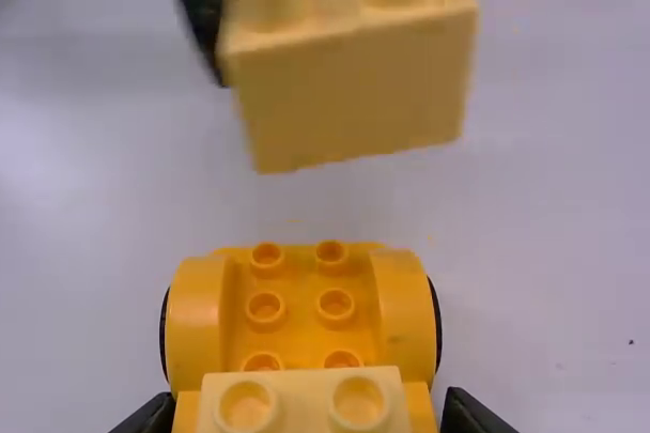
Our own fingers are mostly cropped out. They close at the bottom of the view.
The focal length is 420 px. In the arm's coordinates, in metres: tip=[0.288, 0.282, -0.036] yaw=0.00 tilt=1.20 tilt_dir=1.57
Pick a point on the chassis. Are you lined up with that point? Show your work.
Chassis: at (197, 322)
Spot straight below the gripper: (312, 415)
Offset right in the image ≈ -0.022 m
Offset up in the image ≈ 0.008 m
Image right, in the arm's axes = (cos(yaw), sin(yaw)) = (cos(0.00), sin(0.00)) = (1.000, 0.000)
Image up, in the arm's axes = (-sin(yaw), cos(yaw)) = (0.000, 1.000)
Move = offset right × image right + offset up × image up = -0.022 × (1.000, 0.000) + 0.008 × (0.000, 1.000) = (-0.022, 0.008) m
New position = tip + move = (0.288, 0.282) + (-0.022, 0.008) = (0.266, 0.290) m
Distance to move = √((-0.022)² + 0.008²) = 0.023 m
Lined up (within 0.02 m)? 0.023 ≥ 0.02, so no
